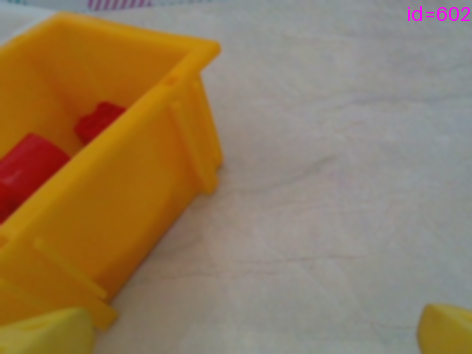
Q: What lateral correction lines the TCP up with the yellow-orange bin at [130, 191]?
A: Measured left/right from the fingertips, the yellow-orange bin at [130, 191] sits 5.4 centimetres to the left.
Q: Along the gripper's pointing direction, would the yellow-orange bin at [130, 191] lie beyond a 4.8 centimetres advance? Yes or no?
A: Yes.
